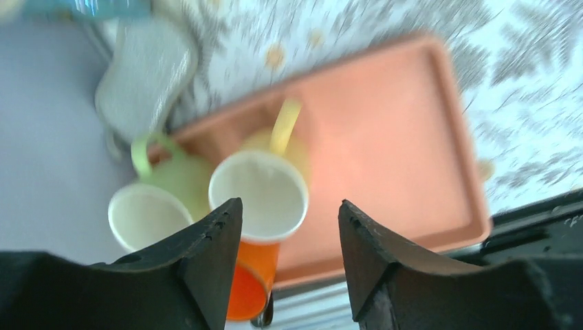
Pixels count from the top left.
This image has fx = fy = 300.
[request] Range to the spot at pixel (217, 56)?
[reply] I'd estimate 31 cm.
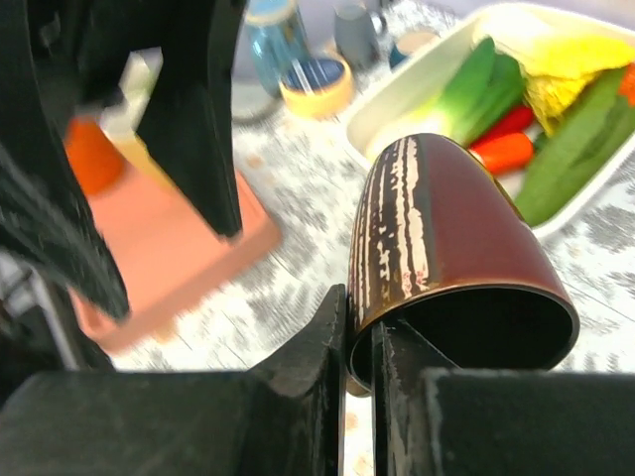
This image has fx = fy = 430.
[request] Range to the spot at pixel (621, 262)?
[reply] I'd estimate 40 cm.
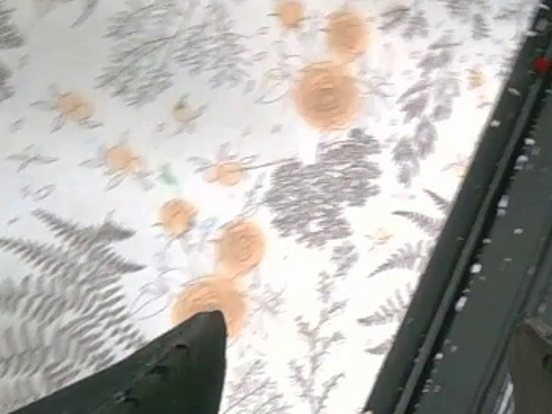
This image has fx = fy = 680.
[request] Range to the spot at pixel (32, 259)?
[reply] I'd estimate 36 cm.
